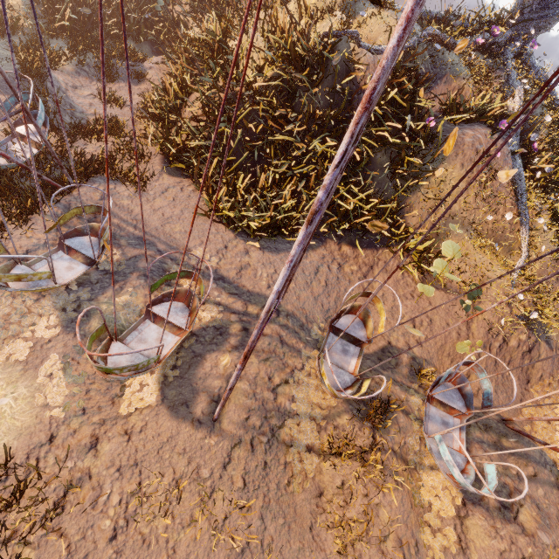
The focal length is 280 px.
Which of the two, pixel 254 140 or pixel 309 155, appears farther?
pixel 254 140

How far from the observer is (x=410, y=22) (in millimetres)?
1748

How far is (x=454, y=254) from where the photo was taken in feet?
21.0

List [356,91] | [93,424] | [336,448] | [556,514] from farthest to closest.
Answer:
[356,91] > [556,514] > [336,448] > [93,424]

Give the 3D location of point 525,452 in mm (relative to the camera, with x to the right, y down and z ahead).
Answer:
(5371, 3768, 6105)

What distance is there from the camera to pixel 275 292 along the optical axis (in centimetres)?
306

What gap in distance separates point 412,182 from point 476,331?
4.62 meters

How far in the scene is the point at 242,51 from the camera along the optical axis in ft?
28.6

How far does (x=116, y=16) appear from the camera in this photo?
1311cm

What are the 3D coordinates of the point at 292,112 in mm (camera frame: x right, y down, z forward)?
(373, -4923, 8227)

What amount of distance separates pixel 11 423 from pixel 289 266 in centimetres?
481

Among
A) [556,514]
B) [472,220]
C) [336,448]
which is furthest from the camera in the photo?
[472,220]

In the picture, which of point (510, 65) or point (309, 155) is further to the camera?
point (510, 65)

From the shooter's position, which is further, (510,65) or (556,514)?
(510,65)

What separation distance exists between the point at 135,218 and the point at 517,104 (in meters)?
13.4

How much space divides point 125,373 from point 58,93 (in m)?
10.5

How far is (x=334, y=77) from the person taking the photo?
7883mm

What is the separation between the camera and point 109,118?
9.62m

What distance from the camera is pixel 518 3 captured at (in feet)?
36.8

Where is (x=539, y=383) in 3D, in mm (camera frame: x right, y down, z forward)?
(7390, 2944, 7949)

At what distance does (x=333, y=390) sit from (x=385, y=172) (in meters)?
6.68

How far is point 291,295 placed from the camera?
6996 millimetres

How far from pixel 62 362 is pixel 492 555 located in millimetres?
8119
